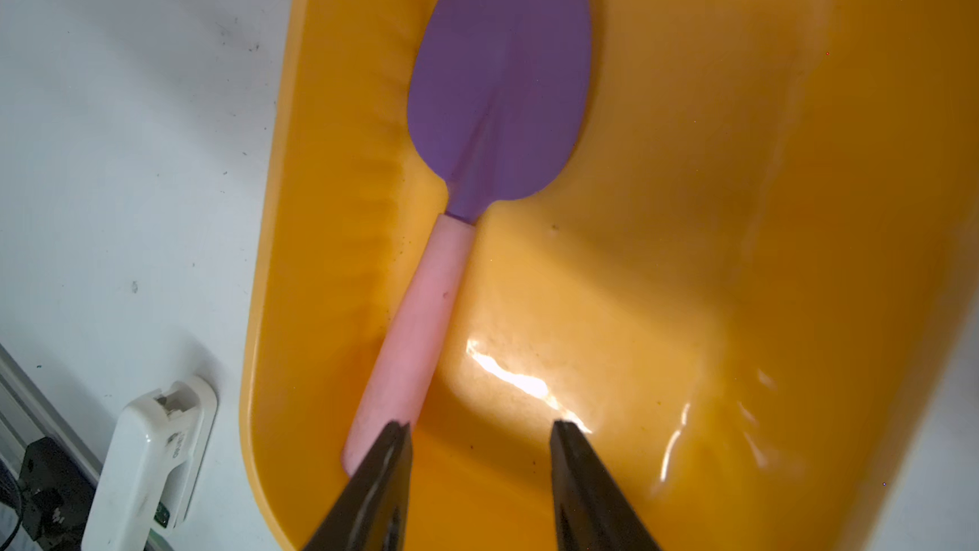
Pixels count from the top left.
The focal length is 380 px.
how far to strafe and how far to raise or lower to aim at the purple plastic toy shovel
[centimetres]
right by 1.1 cm, then up by 7.2 cm
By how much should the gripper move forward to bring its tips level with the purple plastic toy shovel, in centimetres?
roughly 9.3 cm
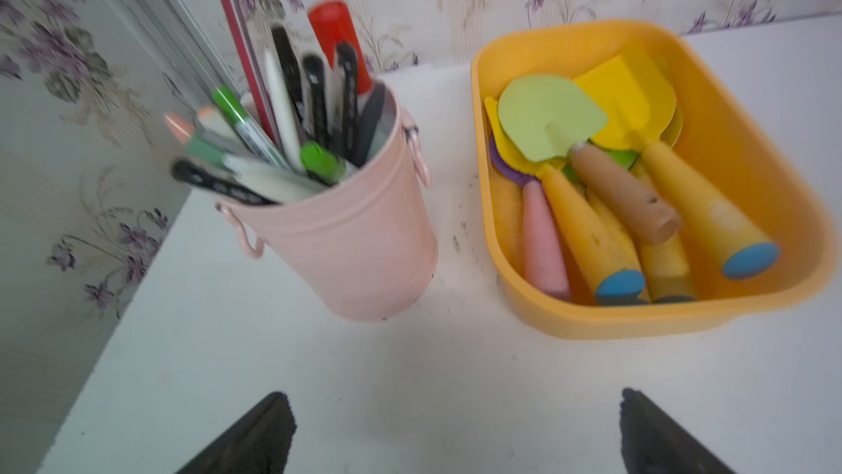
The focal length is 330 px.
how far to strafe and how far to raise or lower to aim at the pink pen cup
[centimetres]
left by 5.1 cm, then up by 1.1 cm
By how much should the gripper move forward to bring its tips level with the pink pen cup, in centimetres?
roughly 7.5 cm
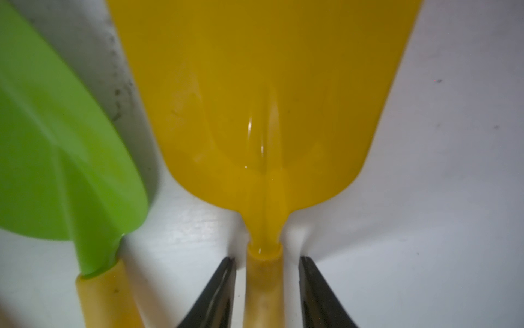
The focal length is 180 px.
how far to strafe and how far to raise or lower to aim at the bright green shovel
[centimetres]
left by 7.6 cm, then up by 4.5 cm
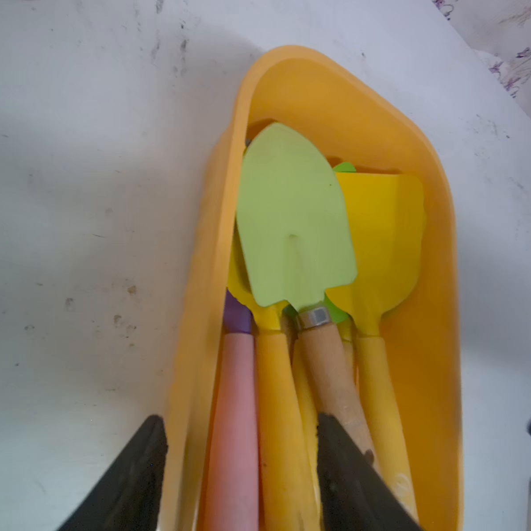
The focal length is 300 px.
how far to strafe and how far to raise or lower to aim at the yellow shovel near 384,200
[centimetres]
right by 9.3 cm, then up by 3.1 cm
